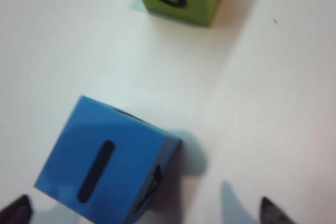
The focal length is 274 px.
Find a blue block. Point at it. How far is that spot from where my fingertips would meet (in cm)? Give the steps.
Where the fingertips would meet: pixel (143, 206), depth ≈ 9.5 cm
Blue block: pixel (108, 165), depth ≈ 13.0 cm
Ahead = object depth - fingertip depth = 13.0 - 9.5 = 3.5 cm
Right of the fingertips ≈ -2.0 cm
Down from the fingertips ≈ -0.5 cm
Total distance = √(ahead² + right² + down²) = √(3.5² + (-2.0)² + (-0.5)²) = 4.1 cm
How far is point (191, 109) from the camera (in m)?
0.178
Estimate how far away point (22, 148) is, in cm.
19.6
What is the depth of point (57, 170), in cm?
13.4
